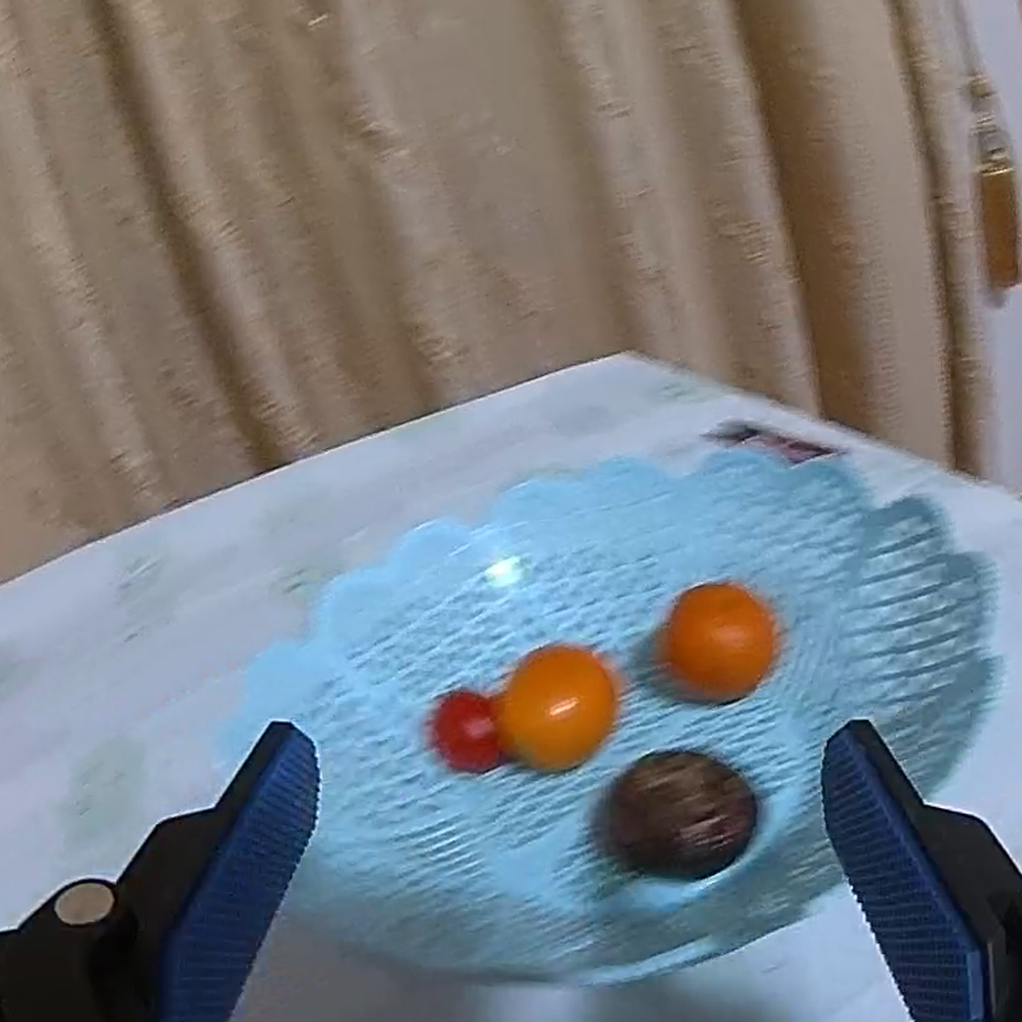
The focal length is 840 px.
What's the camera depth reading for the orange fruit near (552, 711)? [centimeters]
Answer:
23.6cm.
Distance, the orange fruit near (552, 711) to the dark fruit near (680, 815)? [centimeters]
Answer:
5.4cm.
The orange fruit near (552, 711): how wide? [centimeters]
Answer:
3.3cm.
What is the depth value of the dark fruit near (680, 815)? [centimeters]
Answer:
19.7cm.
